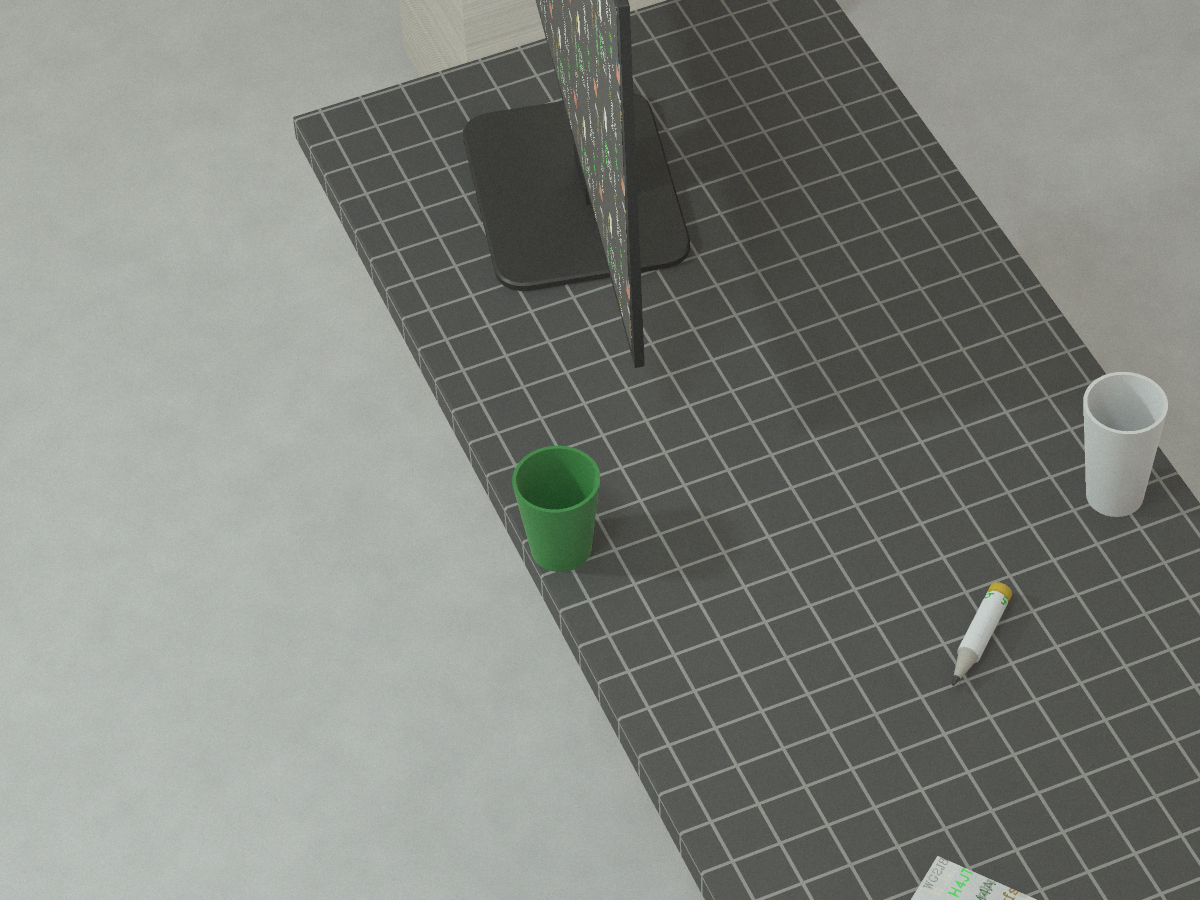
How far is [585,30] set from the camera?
2629 millimetres

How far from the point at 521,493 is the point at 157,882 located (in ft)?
2.730

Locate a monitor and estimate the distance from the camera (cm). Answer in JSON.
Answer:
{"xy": [564, 175], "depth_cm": 296.0}

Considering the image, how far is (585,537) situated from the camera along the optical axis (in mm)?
2652

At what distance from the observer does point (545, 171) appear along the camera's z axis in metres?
2.964

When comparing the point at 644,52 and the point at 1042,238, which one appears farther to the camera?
the point at 1042,238

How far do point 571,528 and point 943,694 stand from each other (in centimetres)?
31.4

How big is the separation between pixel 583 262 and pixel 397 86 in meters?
0.293

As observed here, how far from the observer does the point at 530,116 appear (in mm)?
3011

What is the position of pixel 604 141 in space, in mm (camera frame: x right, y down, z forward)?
(3, -239, 2626)

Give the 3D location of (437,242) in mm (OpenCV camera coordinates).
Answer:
(-140, -179, 2925)

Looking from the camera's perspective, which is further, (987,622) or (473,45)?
(473,45)

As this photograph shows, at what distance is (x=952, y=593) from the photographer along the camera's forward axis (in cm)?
264.8

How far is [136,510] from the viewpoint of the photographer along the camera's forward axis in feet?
11.821

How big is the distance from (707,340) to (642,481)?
164 mm

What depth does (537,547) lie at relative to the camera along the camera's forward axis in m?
2.659

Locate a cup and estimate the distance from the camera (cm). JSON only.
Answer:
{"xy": [558, 505], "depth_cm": 268.9}

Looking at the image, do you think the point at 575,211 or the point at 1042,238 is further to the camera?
the point at 1042,238

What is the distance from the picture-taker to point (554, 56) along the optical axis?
9.496ft
